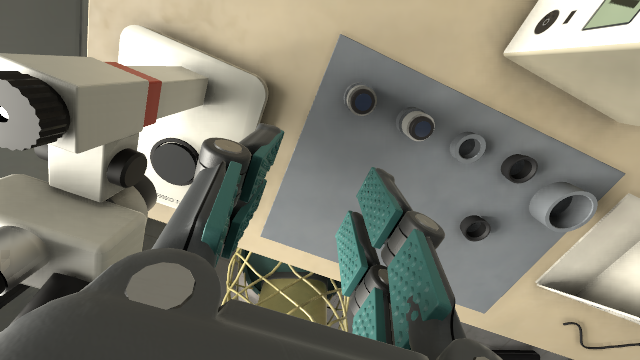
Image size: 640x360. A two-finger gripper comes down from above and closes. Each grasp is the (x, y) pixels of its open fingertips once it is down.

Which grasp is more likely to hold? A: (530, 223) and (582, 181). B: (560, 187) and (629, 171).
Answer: A

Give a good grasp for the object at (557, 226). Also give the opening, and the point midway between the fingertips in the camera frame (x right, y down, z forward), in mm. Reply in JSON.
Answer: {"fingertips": [[533, 226], [581, 179]], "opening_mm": 87, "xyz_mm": [343, 35, 365]}

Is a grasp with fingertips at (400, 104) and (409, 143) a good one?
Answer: Yes

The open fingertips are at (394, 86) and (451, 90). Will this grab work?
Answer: No

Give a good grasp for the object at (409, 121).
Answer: [[398, 141], [424, 102]]

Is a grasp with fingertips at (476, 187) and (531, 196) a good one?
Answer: No

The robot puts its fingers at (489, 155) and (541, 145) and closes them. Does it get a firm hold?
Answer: No

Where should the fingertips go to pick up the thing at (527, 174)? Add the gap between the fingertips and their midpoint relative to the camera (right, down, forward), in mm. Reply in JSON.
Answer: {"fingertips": [[500, 184], [530, 147]], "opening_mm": 59, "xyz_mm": [269, -18, 346]}

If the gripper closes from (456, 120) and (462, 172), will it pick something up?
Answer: Yes

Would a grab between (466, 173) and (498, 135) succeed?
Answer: No

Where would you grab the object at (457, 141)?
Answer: [[450, 165], [480, 125]]

